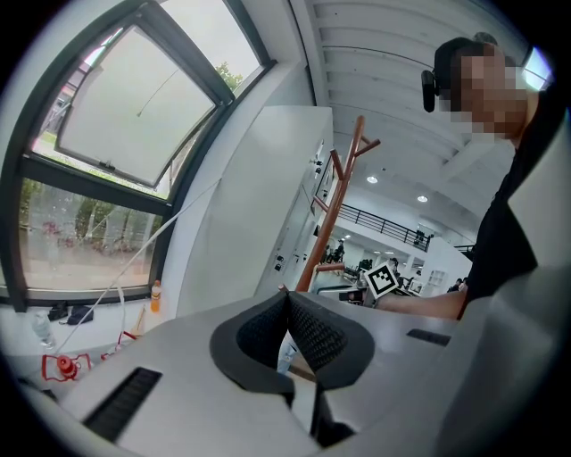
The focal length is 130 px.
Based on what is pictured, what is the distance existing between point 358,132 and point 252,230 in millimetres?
568

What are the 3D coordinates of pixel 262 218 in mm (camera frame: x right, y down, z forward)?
(-99, -40, 536)

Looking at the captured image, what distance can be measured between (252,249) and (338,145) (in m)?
2.27

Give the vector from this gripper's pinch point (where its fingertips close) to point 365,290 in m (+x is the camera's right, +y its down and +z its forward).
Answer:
(0.184, 0.100, 0.178)

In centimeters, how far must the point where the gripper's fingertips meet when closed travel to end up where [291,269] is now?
90.2

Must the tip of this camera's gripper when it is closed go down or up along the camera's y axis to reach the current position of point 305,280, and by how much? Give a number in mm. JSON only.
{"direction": "down", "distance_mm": 101}

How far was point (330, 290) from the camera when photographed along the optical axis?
0.33m

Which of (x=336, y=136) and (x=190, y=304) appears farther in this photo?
(x=336, y=136)

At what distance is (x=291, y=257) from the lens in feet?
2.73

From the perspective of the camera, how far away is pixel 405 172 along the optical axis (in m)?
1.80

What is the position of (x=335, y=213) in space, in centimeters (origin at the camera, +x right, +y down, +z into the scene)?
(14.6, -4.4, 39.1)

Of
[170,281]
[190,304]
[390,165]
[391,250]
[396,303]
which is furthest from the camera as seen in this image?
[391,250]

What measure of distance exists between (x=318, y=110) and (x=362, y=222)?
5.77 m

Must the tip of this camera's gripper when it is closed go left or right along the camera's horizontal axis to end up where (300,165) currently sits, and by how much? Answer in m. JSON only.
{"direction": "right", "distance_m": 0.045}

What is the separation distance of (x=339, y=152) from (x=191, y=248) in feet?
7.69

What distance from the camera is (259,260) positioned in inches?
20.16

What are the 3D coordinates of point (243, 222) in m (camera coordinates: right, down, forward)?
(-0.190, -0.024, 0.561)

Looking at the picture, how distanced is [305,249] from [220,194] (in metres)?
0.84

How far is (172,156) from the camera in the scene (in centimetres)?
76.4

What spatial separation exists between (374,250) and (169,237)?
6.05 meters

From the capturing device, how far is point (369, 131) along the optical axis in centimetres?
157.8

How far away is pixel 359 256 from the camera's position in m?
5.00

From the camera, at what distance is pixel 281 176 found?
54.2 cm

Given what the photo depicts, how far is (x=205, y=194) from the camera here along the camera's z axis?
2.196 ft

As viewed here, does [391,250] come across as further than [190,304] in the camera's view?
Yes

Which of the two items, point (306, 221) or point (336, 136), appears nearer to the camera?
point (306, 221)

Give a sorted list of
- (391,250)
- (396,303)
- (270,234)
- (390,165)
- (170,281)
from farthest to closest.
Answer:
(391,250), (390,165), (170,281), (270,234), (396,303)
